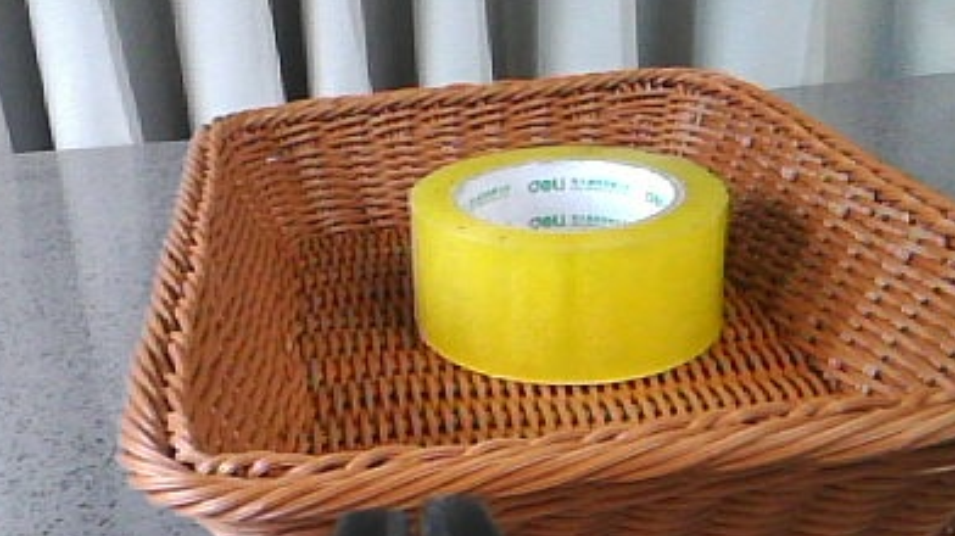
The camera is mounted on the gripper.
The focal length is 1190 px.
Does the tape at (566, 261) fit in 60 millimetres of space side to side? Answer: no
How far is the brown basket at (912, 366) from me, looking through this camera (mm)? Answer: ~348 millimetres
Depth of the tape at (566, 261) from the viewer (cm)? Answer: ~37 centimetres
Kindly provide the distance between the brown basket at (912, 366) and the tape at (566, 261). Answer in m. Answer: ~0.10 metres
